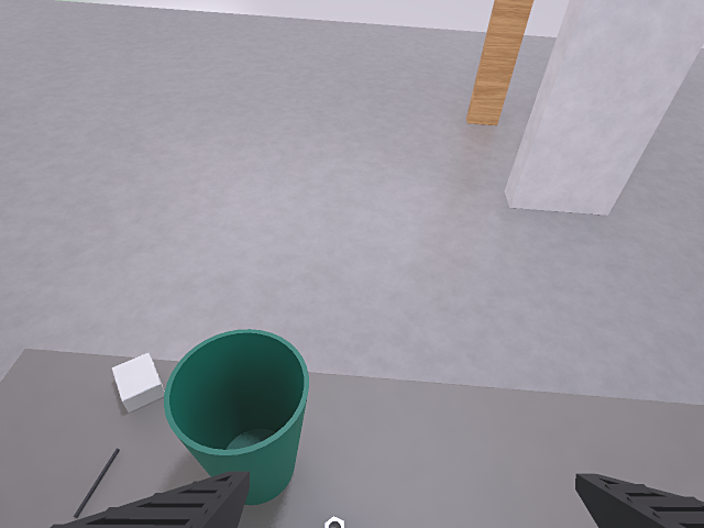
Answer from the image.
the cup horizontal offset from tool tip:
99 mm to the left
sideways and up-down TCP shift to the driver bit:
198 mm to the left / 115 mm down
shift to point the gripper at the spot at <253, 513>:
85 mm to the left / 132 mm down
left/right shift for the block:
189 mm to the left
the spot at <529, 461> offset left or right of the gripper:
120 mm to the right
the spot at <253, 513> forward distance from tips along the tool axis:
189 mm
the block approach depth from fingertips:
241 mm
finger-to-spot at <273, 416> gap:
245 mm
